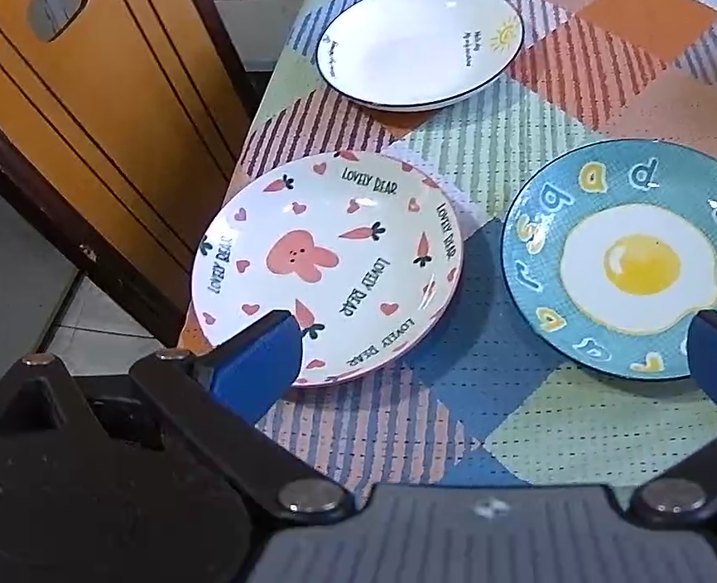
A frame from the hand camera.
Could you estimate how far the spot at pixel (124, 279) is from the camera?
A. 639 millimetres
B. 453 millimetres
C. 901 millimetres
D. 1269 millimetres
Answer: A. 639 millimetres
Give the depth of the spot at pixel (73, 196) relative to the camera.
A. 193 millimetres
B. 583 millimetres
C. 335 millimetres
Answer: B. 583 millimetres
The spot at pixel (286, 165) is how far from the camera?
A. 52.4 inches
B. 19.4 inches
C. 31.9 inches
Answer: B. 19.4 inches
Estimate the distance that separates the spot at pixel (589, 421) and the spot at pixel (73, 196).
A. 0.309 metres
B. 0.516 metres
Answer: B. 0.516 metres
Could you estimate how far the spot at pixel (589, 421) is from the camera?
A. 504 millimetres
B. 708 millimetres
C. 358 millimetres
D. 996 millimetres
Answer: C. 358 millimetres
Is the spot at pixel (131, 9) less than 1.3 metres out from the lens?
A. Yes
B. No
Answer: A. Yes
